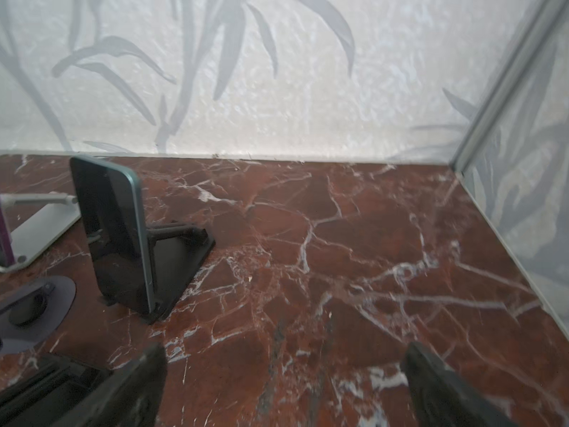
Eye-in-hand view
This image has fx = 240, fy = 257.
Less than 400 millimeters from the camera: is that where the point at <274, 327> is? yes
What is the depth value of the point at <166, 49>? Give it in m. 0.388 meters
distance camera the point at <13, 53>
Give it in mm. 397 millimeters
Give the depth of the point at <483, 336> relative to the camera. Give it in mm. 255 millimeters
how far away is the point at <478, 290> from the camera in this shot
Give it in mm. 288 millimeters
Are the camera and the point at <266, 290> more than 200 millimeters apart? yes
